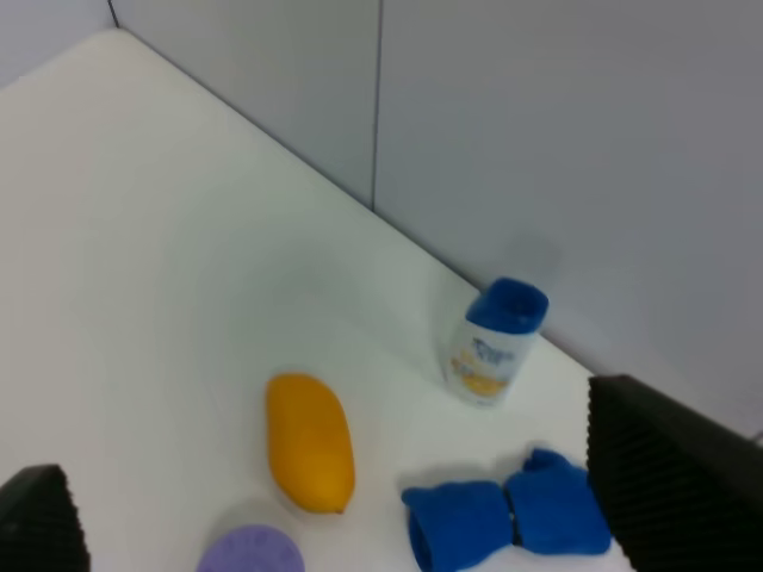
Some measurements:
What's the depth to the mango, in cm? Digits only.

51.9

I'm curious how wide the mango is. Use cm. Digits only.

6.0

